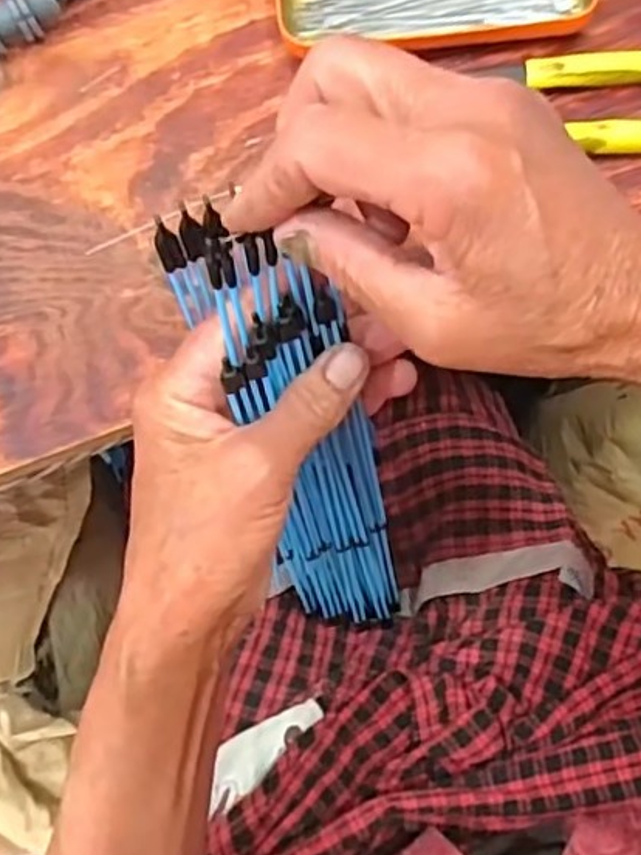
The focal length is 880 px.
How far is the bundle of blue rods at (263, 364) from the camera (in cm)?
41.5
